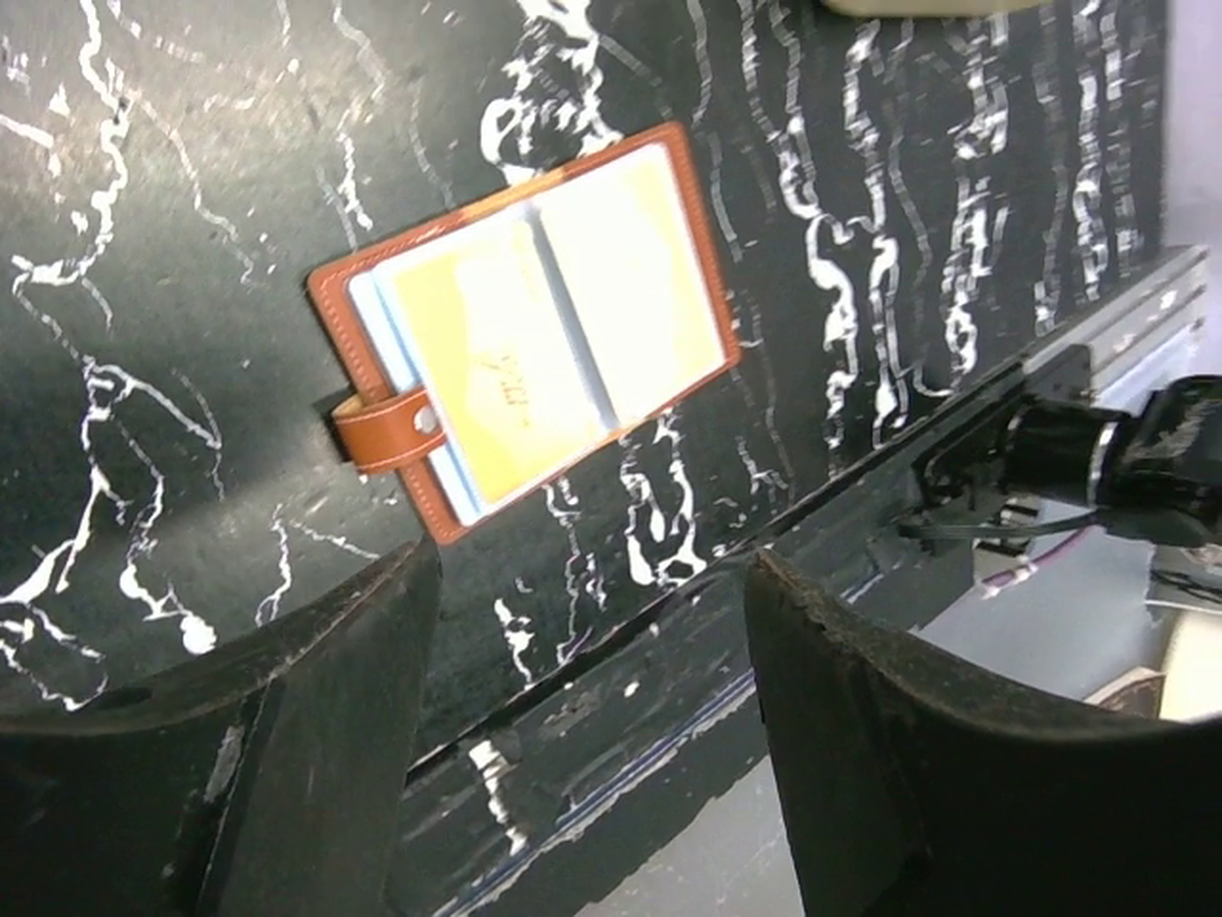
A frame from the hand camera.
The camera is twenty-five centimetres above the table.
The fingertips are thirteen centimetres off the table.
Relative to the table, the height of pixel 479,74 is zero centimetres.
